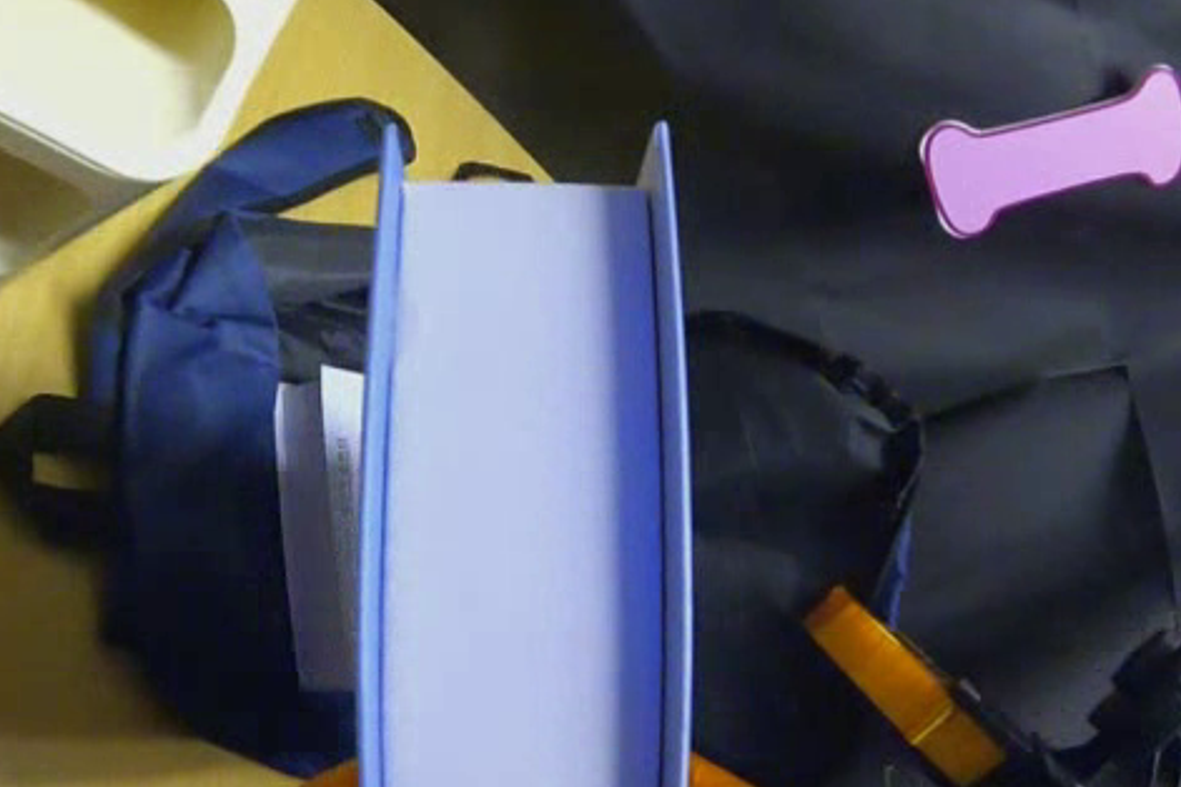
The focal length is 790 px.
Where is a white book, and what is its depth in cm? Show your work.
Position in the image: (522, 682)
Edge pixels: (359, 657), (688, 657)
Apparent size = 688 - 359 = 329 px
Real size ≈ 4.1 cm
Depth = focal length * real size / apparent size = 790 * 4.1 / 329 = 9.8 cm
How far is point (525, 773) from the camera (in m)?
0.090
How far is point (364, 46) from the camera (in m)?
0.511
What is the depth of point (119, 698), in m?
0.290
